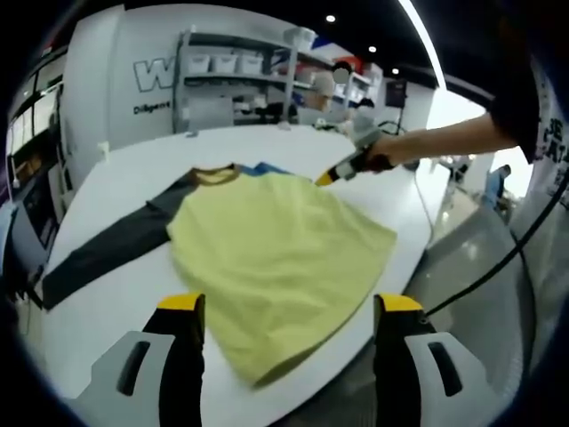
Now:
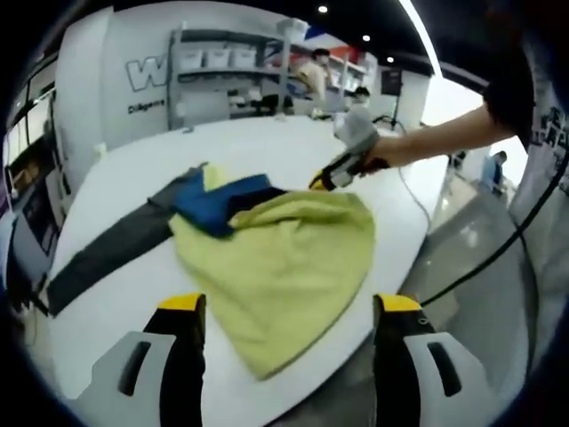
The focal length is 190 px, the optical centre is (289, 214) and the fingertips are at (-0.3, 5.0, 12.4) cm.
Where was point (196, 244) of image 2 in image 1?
[193, 249]
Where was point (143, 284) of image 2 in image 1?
[139, 285]
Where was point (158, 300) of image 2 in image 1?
[157, 300]
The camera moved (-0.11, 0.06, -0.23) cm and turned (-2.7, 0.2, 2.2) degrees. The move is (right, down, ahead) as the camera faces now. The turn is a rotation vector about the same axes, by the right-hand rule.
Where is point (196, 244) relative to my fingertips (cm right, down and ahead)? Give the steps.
In image 1: (193, 249)
Lens distortion: small
Without the rotation = (193, 249) rotated by (2.7, -0.2, -2.2) degrees = (194, 244)
Disparity in x = 194 - 196 = -2 px, too small to triangulate
Depth by eye ~ 24.5 cm
Right of the camera ~ -13.2 cm
Down from the camera ~ 4.3 cm
From the fingertips = (right, down, depth) - fingertips = (-13.2, 4.3, 24.5) - (-0.3, 5.0, 12.4) = (-12.9, -0.7, 12.1) cm
Would the fingertips close on that exact spot? no
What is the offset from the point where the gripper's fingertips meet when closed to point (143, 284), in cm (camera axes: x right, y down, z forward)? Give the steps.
In image 1: (139, 285)
Lens distortion: too large to triangulate
Depth by eye ~ 18.5 cm
Right of the camera ~ -19.4 cm
Down from the camera ~ 9.4 cm
From the fingertips = (right, down, depth) - fingertips = (-19.4, 9.4, 18.5) - (-0.3, 5.0, 12.4) = (-19.1, 4.4, 6.1) cm
Would the fingertips close on that exact spot? no
